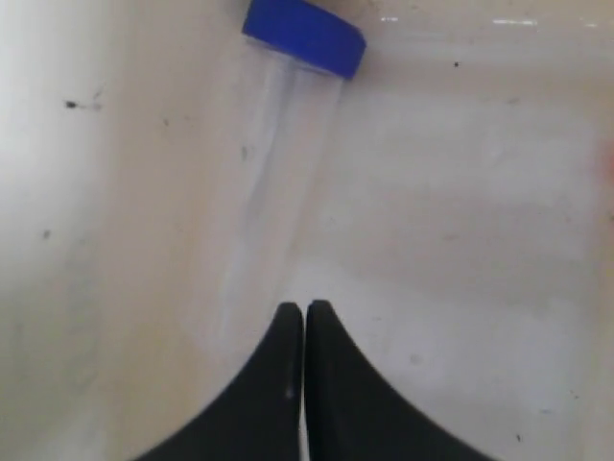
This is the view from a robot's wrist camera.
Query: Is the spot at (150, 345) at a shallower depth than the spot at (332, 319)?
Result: no
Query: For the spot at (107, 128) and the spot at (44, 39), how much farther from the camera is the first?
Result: 2.4cm
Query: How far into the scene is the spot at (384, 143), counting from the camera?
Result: 14.9cm
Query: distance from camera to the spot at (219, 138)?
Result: 16.3cm
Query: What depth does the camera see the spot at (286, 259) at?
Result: 16.5cm
